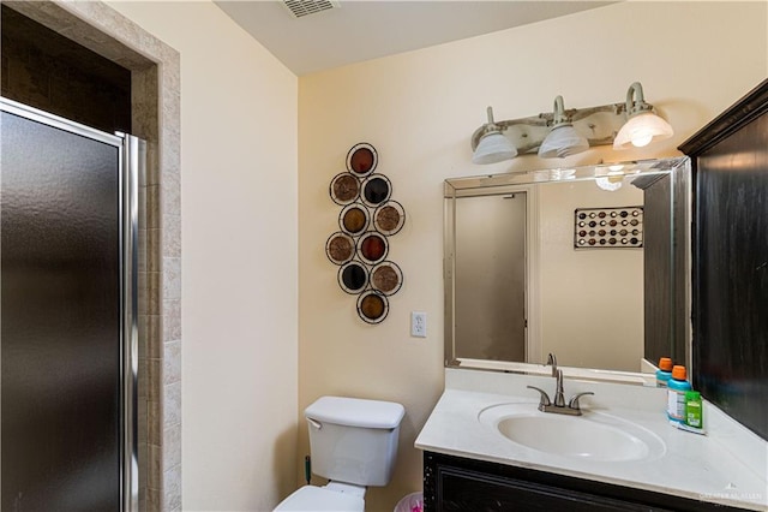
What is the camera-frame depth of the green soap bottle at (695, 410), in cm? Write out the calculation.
Edges: (693, 390), (693, 428)
Physical span across the line of sight: about 12.6 cm
Span in pixels = 428 - 390 = 38 px
Focal length: about 370 px
Depth = focal length * physical span / span in pixels = 370 * 12.6 / 38 = 122.7 cm
